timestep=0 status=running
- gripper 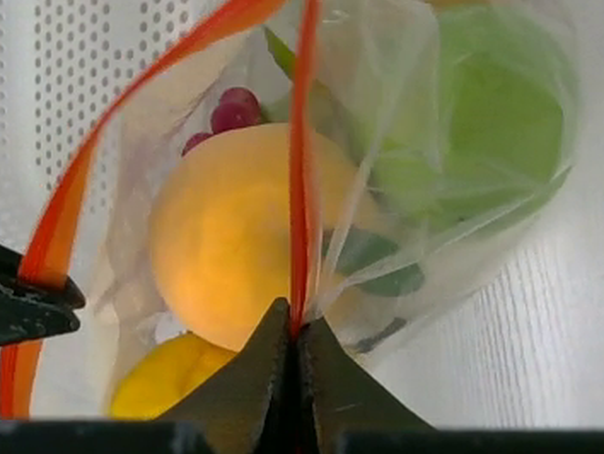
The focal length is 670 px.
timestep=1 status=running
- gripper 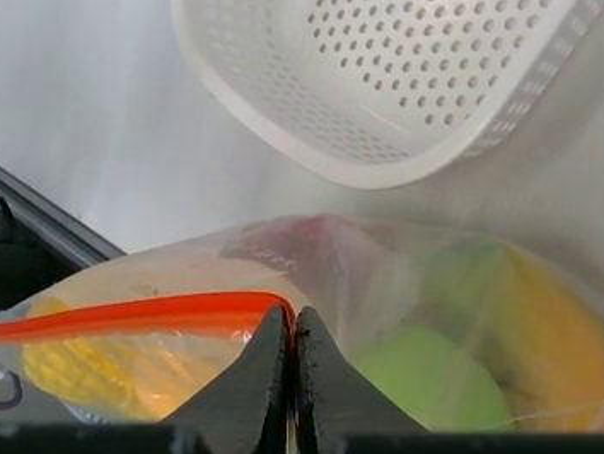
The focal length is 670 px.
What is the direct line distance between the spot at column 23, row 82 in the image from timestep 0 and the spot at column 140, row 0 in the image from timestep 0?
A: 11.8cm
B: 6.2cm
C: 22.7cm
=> A
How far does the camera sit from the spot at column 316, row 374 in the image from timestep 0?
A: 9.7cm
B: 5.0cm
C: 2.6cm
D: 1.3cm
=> A
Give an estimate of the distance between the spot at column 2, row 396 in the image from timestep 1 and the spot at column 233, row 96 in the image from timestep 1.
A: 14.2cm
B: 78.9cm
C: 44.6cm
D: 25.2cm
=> C
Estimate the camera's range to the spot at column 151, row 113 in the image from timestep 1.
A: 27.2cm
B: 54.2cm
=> B
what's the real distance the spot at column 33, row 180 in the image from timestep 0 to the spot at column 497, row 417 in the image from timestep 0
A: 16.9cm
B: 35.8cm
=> B
